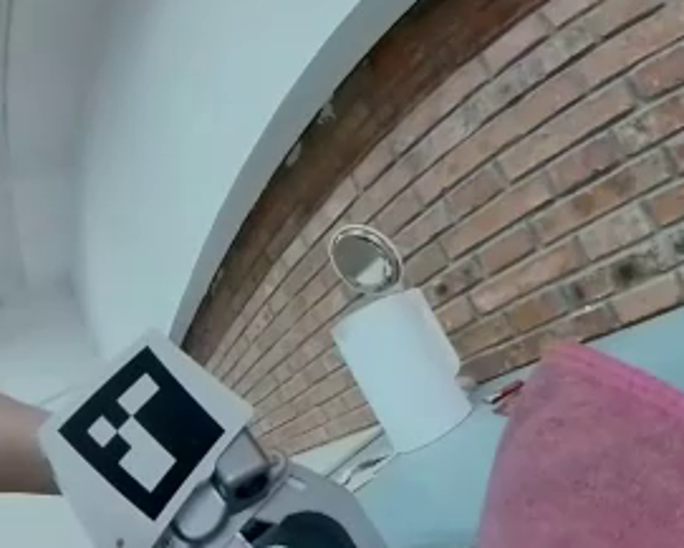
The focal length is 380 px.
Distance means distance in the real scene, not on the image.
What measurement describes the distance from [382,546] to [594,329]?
1.624 ft

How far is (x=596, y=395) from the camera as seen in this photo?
0.266 ft

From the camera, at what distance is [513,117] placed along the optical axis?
0.57 m

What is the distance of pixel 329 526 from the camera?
7.68 inches

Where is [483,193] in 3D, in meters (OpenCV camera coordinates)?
(0.226, -0.144, 0.630)

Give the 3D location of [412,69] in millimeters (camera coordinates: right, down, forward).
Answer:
(103, -379, 704)

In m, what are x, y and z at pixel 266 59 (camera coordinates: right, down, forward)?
(-0.174, -0.425, 0.808)

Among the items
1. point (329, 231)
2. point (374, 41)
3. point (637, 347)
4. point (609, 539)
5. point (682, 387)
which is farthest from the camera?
point (329, 231)

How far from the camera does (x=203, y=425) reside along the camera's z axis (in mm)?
171

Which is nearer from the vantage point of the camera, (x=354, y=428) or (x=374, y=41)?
(x=374, y=41)

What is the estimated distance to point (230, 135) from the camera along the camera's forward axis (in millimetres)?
949

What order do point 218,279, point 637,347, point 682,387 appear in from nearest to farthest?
point 682,387
point 637,347
point 218,279

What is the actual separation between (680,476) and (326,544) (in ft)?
0.68

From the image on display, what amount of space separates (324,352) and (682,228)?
0.90 meters

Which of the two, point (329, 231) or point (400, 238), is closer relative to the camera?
point (400, 238)

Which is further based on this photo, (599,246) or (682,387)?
(599,246)

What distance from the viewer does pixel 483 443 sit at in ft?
1.24

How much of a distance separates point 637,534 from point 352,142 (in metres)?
0.86

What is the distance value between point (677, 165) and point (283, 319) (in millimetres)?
1052

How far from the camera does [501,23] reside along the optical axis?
1.842 feet

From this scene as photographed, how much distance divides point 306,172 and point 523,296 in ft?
1.99

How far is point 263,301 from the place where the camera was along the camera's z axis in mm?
1263

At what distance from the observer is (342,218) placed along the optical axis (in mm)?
913
